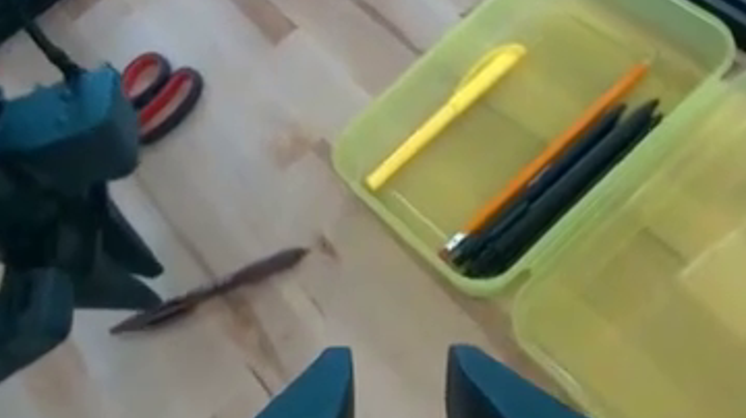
Prompt: To move the yellow pen at <446, 112> onto the spot of the orange pencil at <570, 131> by the shortest path, which way does it go in the image, left or right?
(1) right (2) left
Response: 1

Prompt: If this photo were rotated 180 degrees, would the orange pencil at <570, 131> end up left of centre?
(1) no (2) yes
Response: 2

